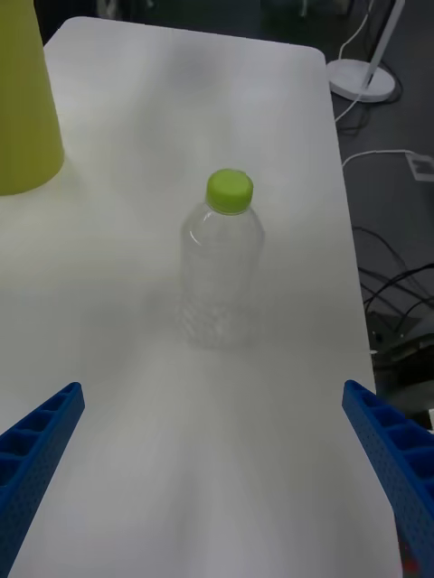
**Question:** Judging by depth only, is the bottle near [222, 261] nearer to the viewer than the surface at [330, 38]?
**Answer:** yes

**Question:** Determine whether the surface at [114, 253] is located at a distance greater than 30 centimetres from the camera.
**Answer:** yes

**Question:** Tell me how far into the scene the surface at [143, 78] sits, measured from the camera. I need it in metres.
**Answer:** about 0.707 metres

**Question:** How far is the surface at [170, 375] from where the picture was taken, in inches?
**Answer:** about 14.7 inches

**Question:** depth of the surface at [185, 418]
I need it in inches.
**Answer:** about 13.7 inches

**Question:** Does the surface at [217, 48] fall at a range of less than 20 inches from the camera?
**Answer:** no

